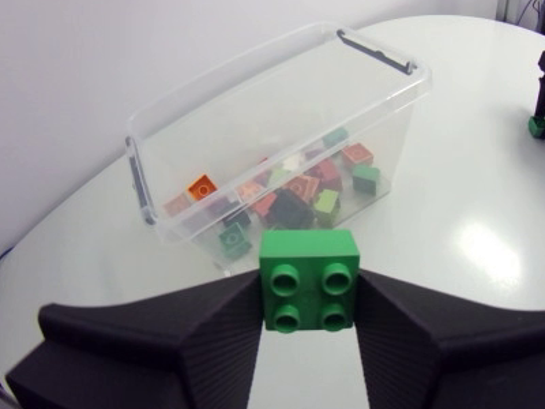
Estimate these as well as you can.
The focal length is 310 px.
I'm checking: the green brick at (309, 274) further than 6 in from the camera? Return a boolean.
false
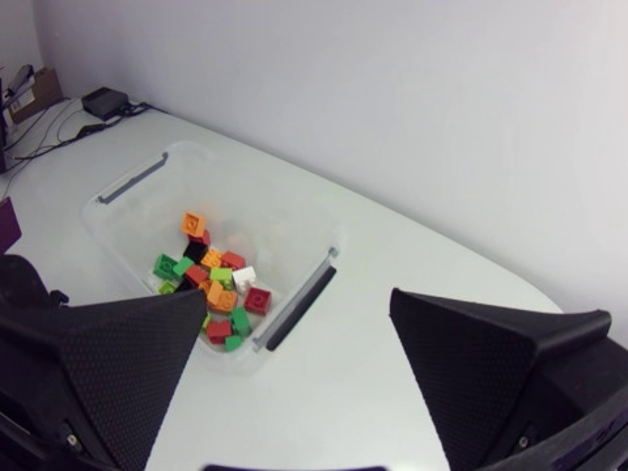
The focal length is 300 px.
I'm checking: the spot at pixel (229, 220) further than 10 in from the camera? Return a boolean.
true
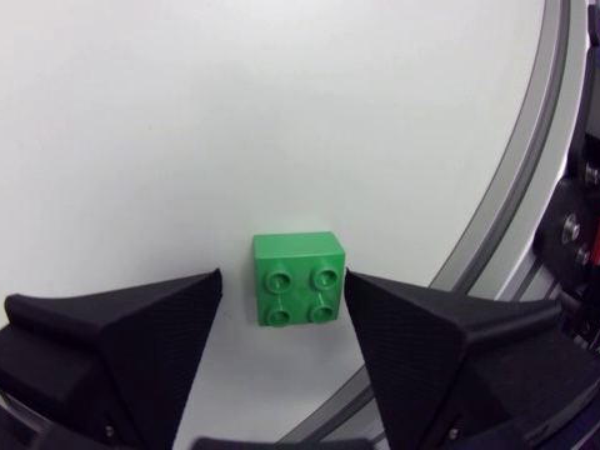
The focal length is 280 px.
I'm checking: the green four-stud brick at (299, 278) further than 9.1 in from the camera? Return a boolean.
false
